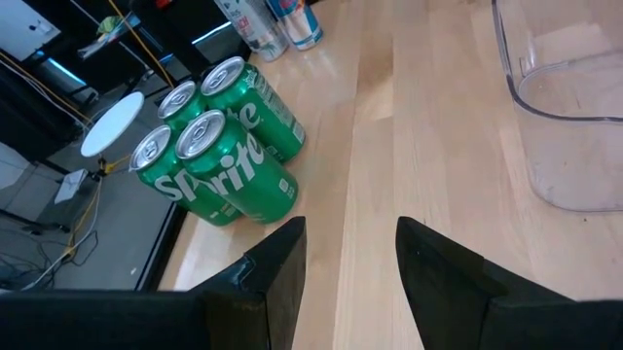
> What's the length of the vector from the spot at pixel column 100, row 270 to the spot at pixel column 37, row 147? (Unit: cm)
232.3 cm.
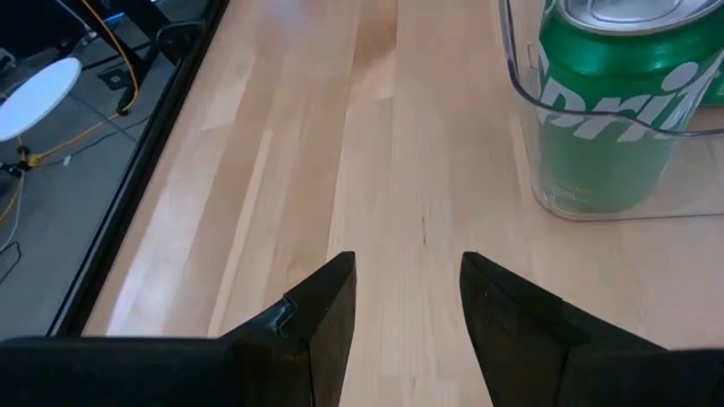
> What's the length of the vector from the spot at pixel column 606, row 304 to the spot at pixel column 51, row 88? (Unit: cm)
178.2 cm.
